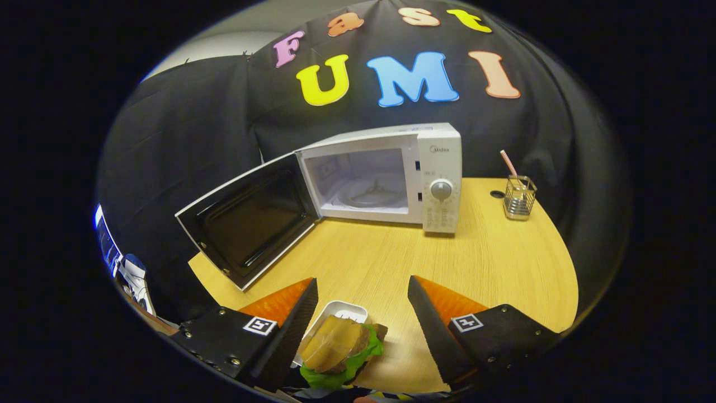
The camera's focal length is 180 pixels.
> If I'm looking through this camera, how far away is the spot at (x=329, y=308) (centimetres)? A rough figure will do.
About 25 centimetres.
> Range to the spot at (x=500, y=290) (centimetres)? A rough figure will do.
About 22 centimetres.
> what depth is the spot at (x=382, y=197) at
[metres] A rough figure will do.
About 0.52 metres.
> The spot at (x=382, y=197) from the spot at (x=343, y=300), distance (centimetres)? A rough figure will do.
About 33 centimetres.
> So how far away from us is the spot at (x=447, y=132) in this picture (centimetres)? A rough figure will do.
About 28 centimetres.
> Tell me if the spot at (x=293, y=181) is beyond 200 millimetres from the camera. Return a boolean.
True
